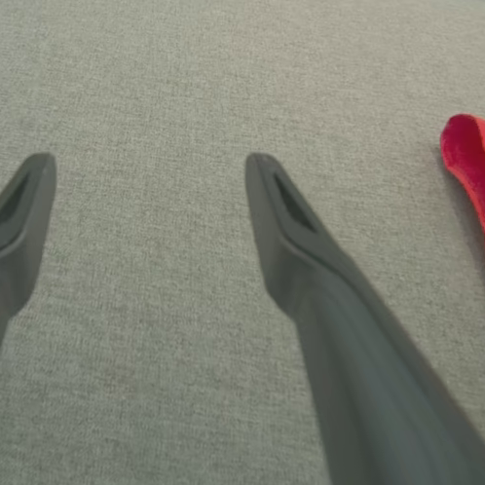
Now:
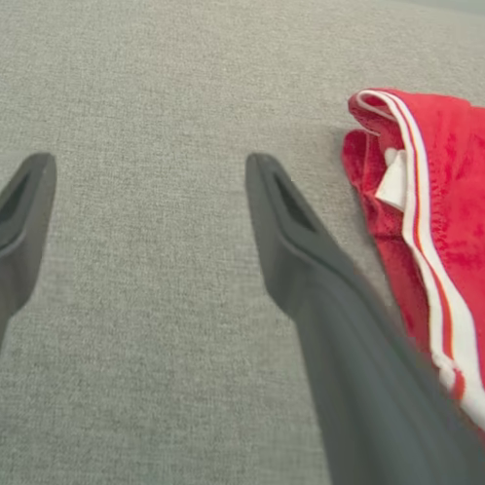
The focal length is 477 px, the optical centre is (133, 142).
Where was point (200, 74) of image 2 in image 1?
[283, 61]
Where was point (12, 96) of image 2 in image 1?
[104, 75]
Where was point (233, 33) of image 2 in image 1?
[312, 23]
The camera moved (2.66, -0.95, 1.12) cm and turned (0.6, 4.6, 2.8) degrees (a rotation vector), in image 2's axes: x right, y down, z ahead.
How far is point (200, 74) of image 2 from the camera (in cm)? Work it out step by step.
In image 1: (283, 61)
Lens distortion: small
Corrected for the turn = (283, 61) rotated by (-0.6, -4.6, -2.8) degrees = (238, 62)
Shift in x = 238 - 200 = 38 px
Pixels from centre = 238 - 133 = 105 px
Depth = (focal length × move right - pixels from centre × move ahead) / shift = (477 × 2.66 - 105 × 1.12) / 38 = (1268.82 - 117.6) / 38 = 1151.22 / 38 = 30.3 cm
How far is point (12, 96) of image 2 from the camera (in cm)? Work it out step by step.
In image 1: (104, 75)
Lens distortion: small
Corrected for the turn = (104, 75) rotated by (-0.6, -4.6, -2.8) degrees = (62, 82)
Shift in x = 62 - 12 = 50 px
Pixels from centre = 62 - 133 = -71 px
Depth = (focal length × move right - pixels from centre × move ahead) / shift = (477 × 2.66 - (-71) × 1.12) / 50 = (1268.82 - (-79.52)) / 50 = 1348.34 / 50 = 27.0 cm
